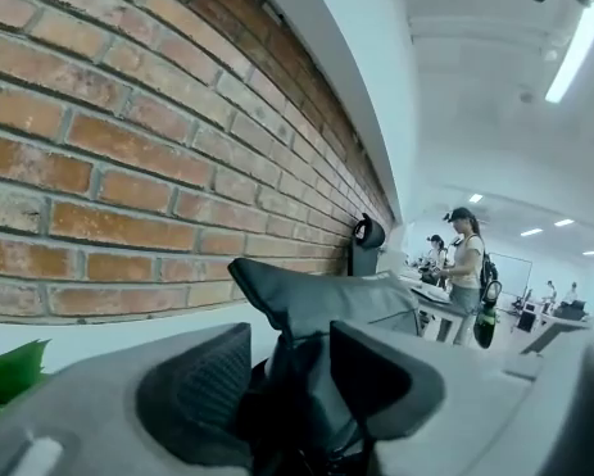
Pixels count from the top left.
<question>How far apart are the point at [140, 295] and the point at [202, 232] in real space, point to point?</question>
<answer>16cm</answer>
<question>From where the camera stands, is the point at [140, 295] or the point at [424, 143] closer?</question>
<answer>The point at [140, 295]</answer>
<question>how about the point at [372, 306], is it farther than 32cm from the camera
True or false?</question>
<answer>False</answer>
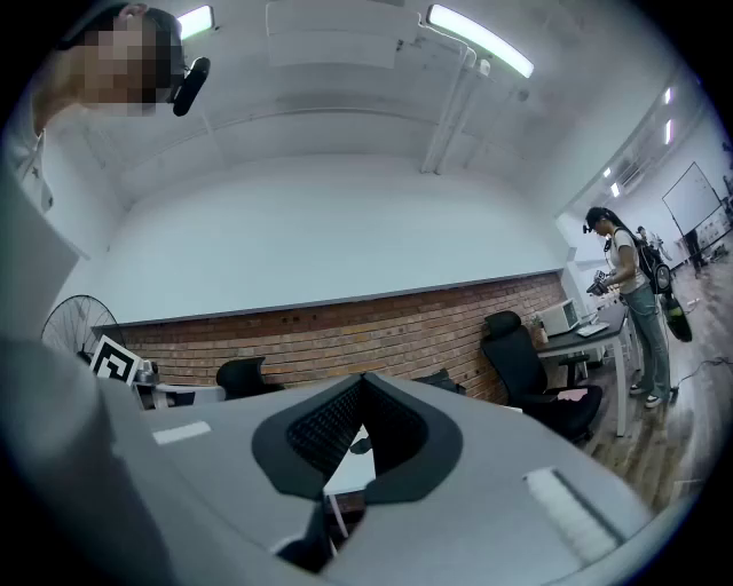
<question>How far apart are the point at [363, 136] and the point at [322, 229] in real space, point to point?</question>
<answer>123cm</answer>
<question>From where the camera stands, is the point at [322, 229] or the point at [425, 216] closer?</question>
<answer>The point at [322, 229]</answer>
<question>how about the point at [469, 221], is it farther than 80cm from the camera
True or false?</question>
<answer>True</answer>
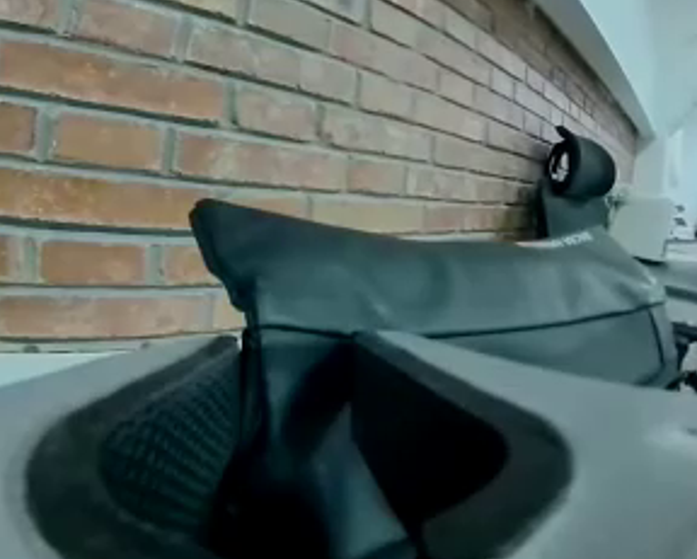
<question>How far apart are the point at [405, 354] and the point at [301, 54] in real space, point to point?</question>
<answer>40cm</answer>
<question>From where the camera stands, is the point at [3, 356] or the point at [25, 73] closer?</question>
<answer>The point at [25, 73]</answer>
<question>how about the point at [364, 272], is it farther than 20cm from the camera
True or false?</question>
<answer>False</answer>
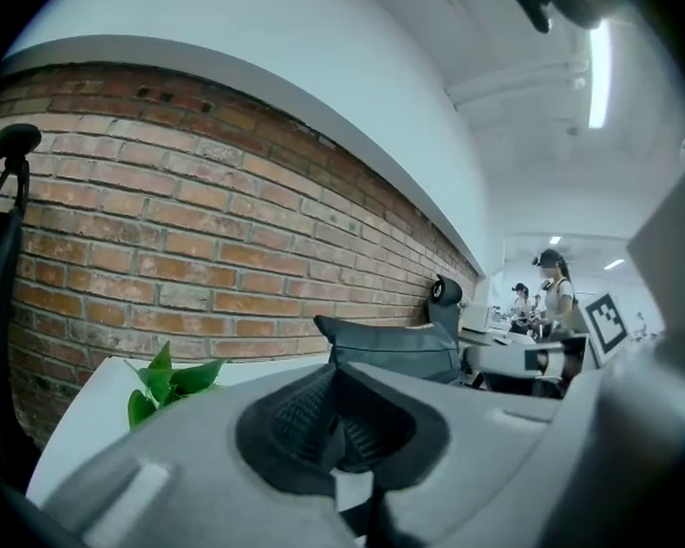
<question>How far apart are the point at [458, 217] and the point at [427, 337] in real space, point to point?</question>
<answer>96cm</answer>
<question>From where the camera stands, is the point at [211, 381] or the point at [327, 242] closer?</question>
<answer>The point at [211, 381]</answer>
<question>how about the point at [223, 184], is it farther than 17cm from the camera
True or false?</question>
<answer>True</answer>
